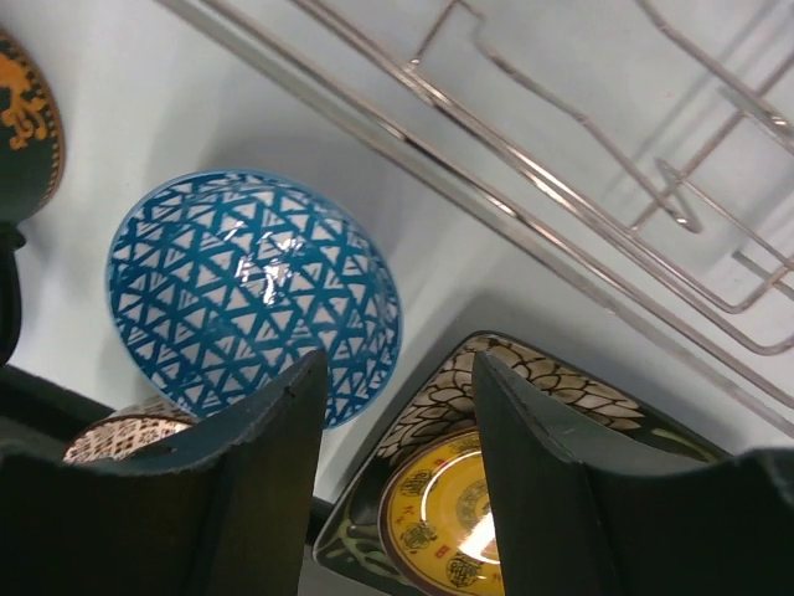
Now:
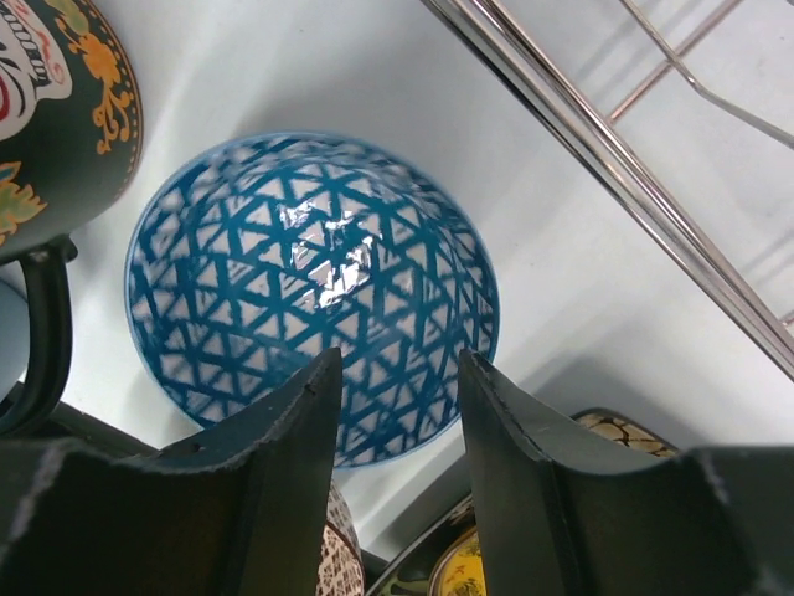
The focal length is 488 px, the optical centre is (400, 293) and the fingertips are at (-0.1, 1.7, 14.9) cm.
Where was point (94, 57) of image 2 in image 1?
[2, 70]
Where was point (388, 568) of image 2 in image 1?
[333, 510]
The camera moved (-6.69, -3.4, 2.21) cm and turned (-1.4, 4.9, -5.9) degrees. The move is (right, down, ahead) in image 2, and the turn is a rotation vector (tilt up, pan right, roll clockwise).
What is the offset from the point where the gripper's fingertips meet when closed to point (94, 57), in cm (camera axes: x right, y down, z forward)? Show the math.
Match in image 1: (2, 70)
Lens distortion: small
With the camera's turn undone = (2, 70) rotated by (1.4, -4.9, 5.9) degrees = (-50, -8)
Parallax in x = -50 - 94 = -144 px
Pixels from centre = -50 - 400 = -450 px
Depth = (focal length * move right - pixels from centre * move ahead) / parallax = (488 * (-6.69) - (-450) * 2.21) / (-144) = (-3264.72 - (-994.5)) / (-144) = -2270.22 / (-144) = 15.8 cm
Right of the camera = (x - centre x) * depth / focal length = (94 - 400) * 15.8 / 488 = -9.9 cm
Down from the camera = (y - centre y) * depth / focal length = (57 - 293) * 15.8 / 488 = -7.6 cm
From the fingertips = (right, down, depth) - fingertips = (-9.9, -7.6, 15.8) - (-0.1, 1.7, 14.9) = (-9.8, -9.3, 0.9) cm
Between the fingers? no
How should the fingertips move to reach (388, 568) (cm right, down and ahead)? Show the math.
Match in image 1: (333, 510)
Lens distortion: small
With the camera's turn undone = (333, 510) rotated by (1.4, -4.9, 5.9) degrees = (269, 489)
Parallax in x = 269 - 388 = -119 px
Pixels from centre = 269 - 400 = -131 px
Depth = (focal length * move right - pixels from centre * move ahead) / parallax = (488 * (-6.69) - (-131) * 2.21) / (-119) = (-3264.72 - (-289.51)) / (-119) = -2975.21 / (-119) = 25.0 cm
Right of the camera ≈ -0.6 cm
Down from the camera ≈ 14.3 cm
From the fingertips = (right, down, depth) - fingertips = (-0.6, 14.3, 25.0) - (-0.1, 1.7, 14.9) = (-0.5, 12.6, 10.1) cm
Between the fingers? no
